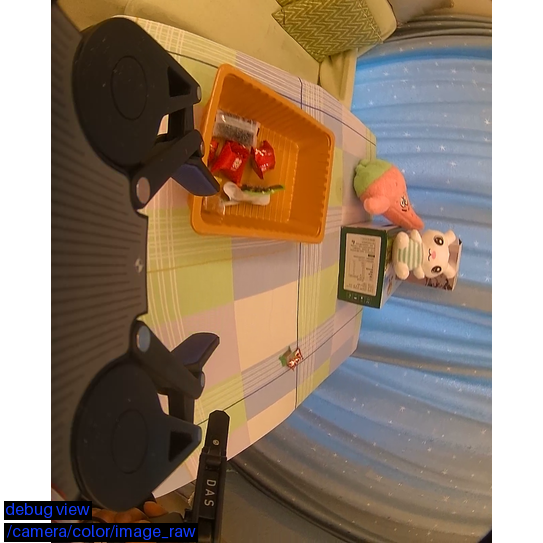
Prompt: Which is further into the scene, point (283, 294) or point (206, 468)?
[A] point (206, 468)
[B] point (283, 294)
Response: B

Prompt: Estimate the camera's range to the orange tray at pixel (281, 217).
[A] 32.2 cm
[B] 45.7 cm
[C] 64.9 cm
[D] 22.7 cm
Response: B

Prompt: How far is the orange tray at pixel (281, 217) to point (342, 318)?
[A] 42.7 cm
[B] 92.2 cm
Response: A

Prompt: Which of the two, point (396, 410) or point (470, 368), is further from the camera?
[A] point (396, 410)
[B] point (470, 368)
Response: A

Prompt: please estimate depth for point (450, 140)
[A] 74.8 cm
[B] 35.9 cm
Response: A

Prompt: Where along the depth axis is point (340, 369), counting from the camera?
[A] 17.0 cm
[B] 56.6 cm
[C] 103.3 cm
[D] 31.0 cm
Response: C

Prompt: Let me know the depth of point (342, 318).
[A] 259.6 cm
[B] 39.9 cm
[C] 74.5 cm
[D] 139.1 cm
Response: C

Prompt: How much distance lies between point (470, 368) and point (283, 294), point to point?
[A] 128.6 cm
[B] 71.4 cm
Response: B

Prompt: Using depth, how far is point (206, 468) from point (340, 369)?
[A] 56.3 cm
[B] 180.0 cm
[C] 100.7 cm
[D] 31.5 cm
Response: C

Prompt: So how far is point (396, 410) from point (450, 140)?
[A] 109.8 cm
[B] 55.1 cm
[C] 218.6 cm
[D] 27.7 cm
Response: A

